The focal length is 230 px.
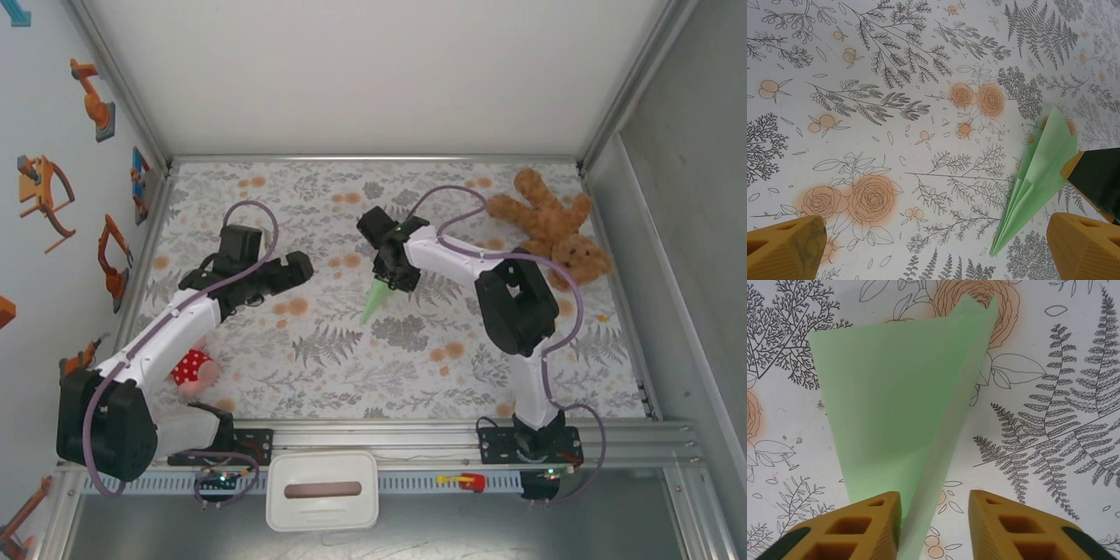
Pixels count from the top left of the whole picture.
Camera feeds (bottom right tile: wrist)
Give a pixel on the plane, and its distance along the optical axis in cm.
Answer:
(892, 414), 11.9 cm

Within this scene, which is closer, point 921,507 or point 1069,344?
point 1069,344

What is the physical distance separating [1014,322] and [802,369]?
0.110 m

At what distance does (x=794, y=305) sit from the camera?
11.5cm

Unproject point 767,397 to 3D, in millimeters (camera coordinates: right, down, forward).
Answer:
(-93, -13, 127)

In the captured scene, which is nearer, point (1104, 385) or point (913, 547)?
point (1104, 385)

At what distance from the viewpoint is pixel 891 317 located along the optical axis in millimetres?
111

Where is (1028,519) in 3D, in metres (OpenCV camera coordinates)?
(0.030, 0.031, 0.072)

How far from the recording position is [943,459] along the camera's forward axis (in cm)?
12.2

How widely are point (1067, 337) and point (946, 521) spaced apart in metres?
0.114

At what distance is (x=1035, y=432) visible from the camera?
115 millimetres

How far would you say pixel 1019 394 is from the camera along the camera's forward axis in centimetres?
11.2

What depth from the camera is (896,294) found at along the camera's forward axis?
10.8 centimetres

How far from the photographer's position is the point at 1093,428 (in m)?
0.112

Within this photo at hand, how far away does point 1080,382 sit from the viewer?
108 millimetres

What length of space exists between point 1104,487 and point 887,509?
0.112 meters

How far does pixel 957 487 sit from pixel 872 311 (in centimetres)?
10.1
